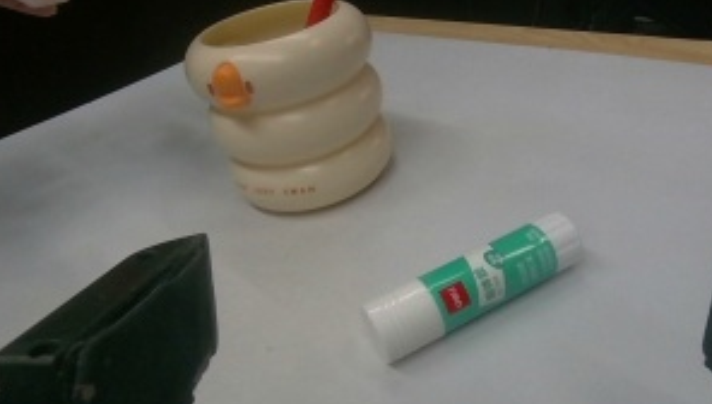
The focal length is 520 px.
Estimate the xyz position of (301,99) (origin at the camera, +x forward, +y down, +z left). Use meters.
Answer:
(0.270, -0.051, 0.026)

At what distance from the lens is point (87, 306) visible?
0.066 m

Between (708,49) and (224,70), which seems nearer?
(224,70)

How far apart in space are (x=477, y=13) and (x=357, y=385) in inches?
60.69

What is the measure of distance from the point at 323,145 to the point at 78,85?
0.705m

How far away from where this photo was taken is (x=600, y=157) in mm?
289

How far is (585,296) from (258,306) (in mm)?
150

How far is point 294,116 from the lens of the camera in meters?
0.273

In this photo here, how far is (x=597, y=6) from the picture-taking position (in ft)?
5.716

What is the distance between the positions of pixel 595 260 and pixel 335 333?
12.0 cm

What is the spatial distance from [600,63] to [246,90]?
0.905 ft

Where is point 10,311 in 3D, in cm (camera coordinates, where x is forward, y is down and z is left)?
(30.0, 6.0, 18.7)

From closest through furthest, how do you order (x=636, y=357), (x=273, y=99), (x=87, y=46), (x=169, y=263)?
(x=169, y=263)
(x=636, y=357)
(x=273, y=99)
(x=87, y=46)

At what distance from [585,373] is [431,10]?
157.5 centimetres

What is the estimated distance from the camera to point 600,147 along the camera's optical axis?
29.7cm

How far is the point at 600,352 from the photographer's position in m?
0.186

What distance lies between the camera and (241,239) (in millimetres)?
306

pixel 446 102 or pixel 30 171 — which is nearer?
pixel 446 102

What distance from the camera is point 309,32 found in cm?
26.3

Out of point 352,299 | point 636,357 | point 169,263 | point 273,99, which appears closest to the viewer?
point 169,263

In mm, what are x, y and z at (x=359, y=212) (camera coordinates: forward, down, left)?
(301, 6, -3)

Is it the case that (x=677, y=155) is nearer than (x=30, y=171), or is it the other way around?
(x=677, y=155)

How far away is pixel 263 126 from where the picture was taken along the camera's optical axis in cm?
27.5
